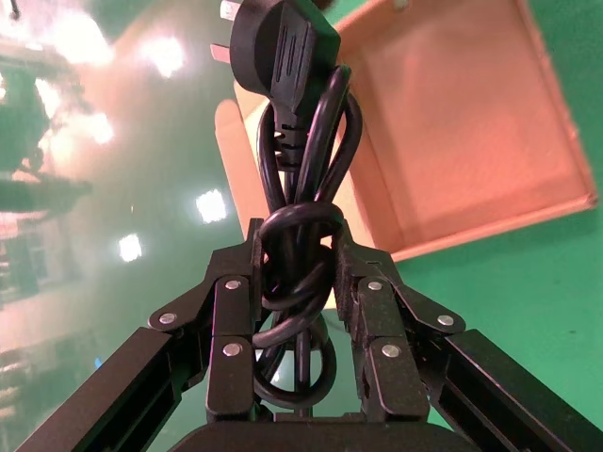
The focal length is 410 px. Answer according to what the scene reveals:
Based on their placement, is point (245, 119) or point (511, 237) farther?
point (245, 119)

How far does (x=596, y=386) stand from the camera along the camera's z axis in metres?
0.383

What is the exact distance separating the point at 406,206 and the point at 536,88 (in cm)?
16.0

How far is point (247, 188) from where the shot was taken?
0.595 metres

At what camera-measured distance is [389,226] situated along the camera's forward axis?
45.8 cm

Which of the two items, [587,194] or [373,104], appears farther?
[373,104]

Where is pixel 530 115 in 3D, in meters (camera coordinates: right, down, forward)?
(0.207, -0.100, 0.384)

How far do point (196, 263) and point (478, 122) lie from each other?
478mm

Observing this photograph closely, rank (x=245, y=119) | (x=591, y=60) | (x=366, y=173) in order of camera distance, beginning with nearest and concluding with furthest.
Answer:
1. (x=591, y=60)
2. (x=366, y=173)
3. (x=245, y=119)

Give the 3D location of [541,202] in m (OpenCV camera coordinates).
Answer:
(0.217, -0.021, 0.386)

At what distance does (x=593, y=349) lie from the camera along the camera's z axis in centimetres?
38.2

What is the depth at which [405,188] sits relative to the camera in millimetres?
457

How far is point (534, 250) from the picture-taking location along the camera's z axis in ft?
1.300

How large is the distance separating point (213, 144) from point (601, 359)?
535mm

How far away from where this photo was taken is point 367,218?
43.2cm

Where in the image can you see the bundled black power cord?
(298, 216)

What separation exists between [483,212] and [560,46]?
0.510 ft

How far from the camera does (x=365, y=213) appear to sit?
0.432 m
